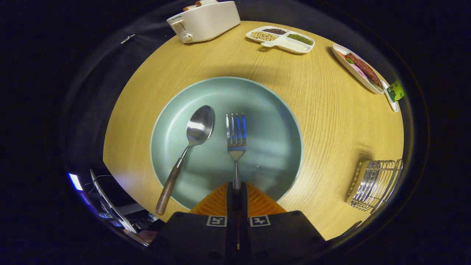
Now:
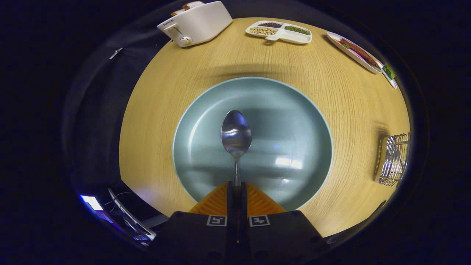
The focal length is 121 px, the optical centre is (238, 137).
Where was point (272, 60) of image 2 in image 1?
[261, 66]
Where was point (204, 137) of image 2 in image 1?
[179, 131]
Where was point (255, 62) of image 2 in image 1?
[244, 66]
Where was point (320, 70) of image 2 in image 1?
[308, 81]
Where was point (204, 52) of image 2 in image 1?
[201, 50]
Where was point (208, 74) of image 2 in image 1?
[198, 72]
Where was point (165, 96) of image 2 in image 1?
[156, 88]
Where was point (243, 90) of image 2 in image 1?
[223, 92]
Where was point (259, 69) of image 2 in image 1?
[245, 73]
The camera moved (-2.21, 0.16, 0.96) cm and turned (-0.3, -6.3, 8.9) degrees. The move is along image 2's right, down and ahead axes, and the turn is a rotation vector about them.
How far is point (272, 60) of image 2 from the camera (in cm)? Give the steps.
Match in image 1: (261, 66)
Lens distortion: too large to triangulate
Depth by eye ≈ 16.8 cm
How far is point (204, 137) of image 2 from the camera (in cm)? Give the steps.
Match in image 1: (179, 131)
Lens distortion: too large to triangulate
Depth by eye ≈ 16.7 cm
